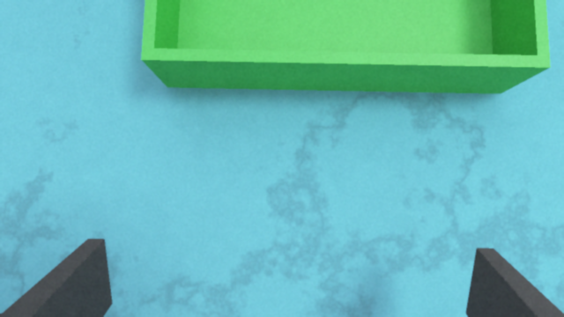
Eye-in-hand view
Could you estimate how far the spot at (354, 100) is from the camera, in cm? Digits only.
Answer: 16.6
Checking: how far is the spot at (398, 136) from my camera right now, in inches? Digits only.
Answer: 6.5
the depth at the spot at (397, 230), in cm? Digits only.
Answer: 15.9
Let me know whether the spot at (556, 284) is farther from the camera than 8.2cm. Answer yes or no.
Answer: yes
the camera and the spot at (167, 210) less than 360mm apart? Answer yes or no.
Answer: yes
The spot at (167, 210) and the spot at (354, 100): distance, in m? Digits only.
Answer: 0.088
